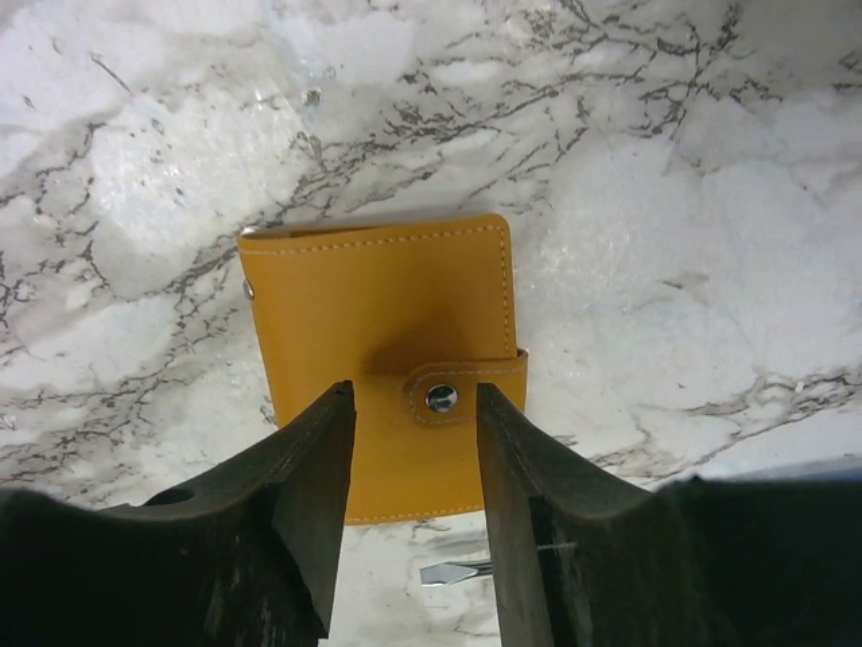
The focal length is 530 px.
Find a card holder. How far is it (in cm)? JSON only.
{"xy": [393, 309], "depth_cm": 15.8}
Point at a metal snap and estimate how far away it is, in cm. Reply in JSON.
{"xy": [441, 398], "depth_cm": 16.7}
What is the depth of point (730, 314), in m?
0.17
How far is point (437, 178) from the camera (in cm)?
15.5
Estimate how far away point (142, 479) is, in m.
0.20
